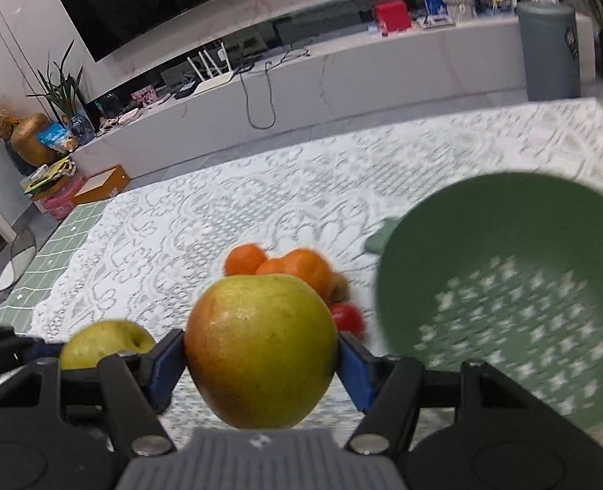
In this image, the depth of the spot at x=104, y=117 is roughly 1.9 m.
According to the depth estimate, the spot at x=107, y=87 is 1.8 m from the camera.
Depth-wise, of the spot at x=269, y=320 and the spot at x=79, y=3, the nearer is the spot at x=269, y=320.
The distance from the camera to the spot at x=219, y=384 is 0.1 m.
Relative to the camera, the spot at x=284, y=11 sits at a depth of 1.5 m.
